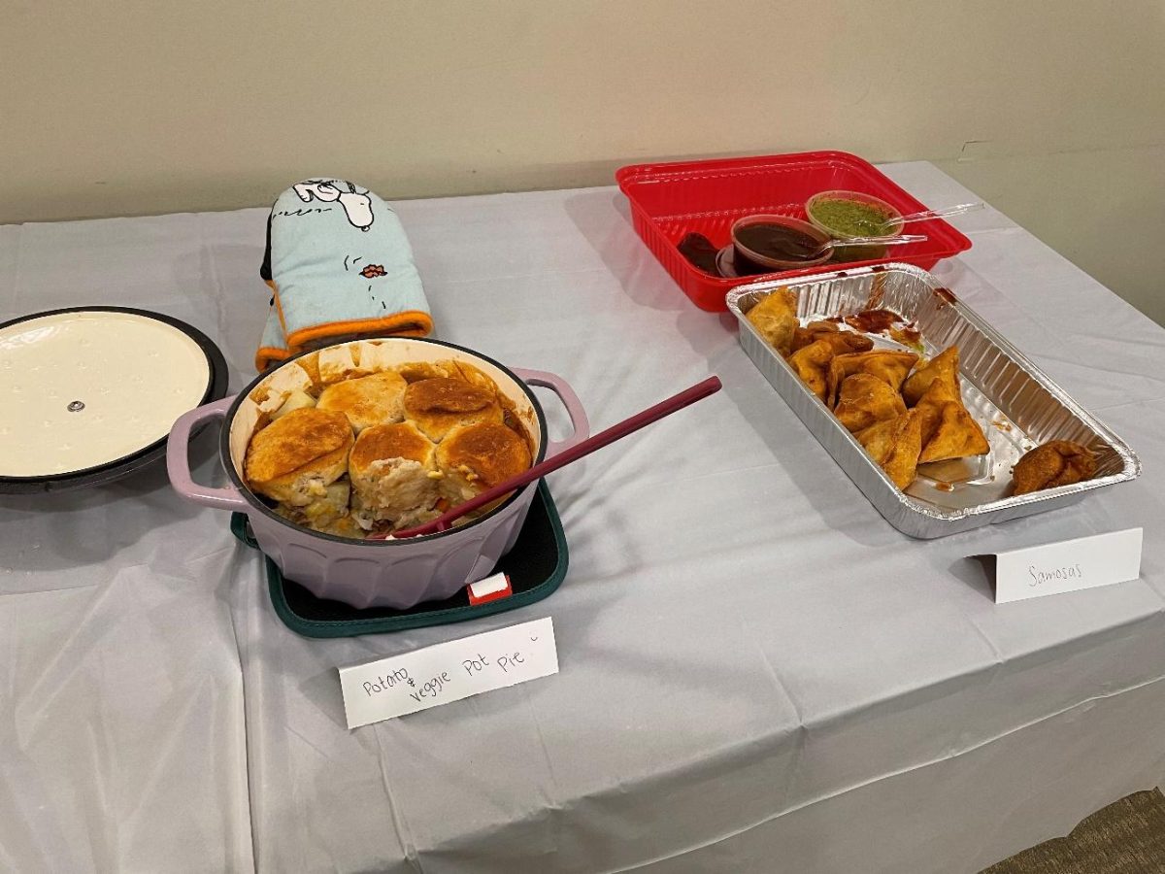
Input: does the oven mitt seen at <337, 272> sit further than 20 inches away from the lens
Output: Yep
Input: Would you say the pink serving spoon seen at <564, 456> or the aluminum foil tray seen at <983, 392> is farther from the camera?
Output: The aluminum foil tray
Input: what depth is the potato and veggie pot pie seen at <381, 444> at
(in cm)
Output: 72.8 centimetres
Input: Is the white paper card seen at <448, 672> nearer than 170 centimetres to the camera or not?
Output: Yep
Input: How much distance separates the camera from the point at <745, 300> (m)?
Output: 1.020 metres
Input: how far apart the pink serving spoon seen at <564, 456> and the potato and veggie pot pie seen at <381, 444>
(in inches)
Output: 5.9 inches
